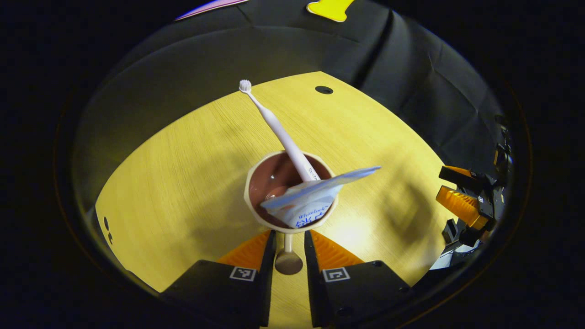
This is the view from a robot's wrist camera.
Q1. How much larger is the depth of the spot at x=316, y=58 than that of the spot at x=193, y=82? Use cm. A rough figure will do.
A1. 14

Q2. Give me the depth of the spot at x=316, y=254. Use cm. A rough figure will do.
A2. 9

Q3. is the spot at x=351, y=154 further away than 10 cm from cam
A3. Yep

Q4. I'd like the distance from the camera to the spot at x=241, y=211. Use cm. A rough figure will do.
A4. 20

Q5. Check if the spot at x=194, y=178 is closer to camera than the spot at x=348, y=86.
A5. Yep

Q6. distance from the spot at x=194, y=178 to the spot at x=351, y=154? Use cm. A rough figure will do.
A6. 29

Q7. Estimate the distance that separates the spot at x=241, y=211 and the spot at x=193, y=82. Use cm. A rough figure will do.
A7. 32

